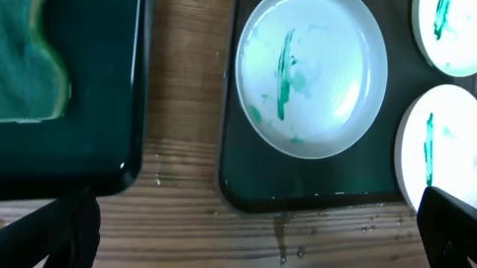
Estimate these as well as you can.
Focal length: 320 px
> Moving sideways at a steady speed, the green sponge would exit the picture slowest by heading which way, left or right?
Right
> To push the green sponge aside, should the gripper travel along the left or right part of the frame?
Left
